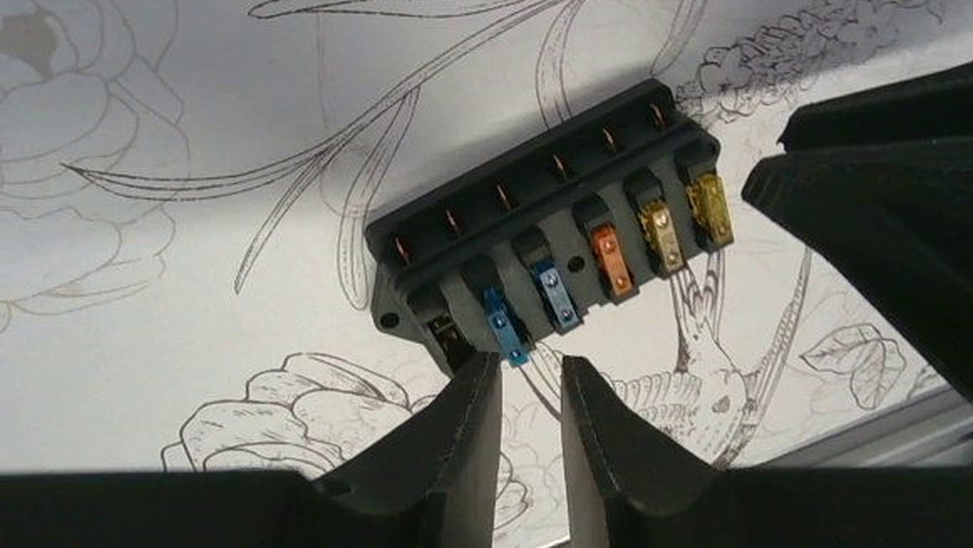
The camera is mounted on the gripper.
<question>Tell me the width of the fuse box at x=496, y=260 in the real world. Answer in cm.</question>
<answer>Maybe 5 cm.</answer>
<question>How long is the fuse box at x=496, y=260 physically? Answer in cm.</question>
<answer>10 cm.</answer>
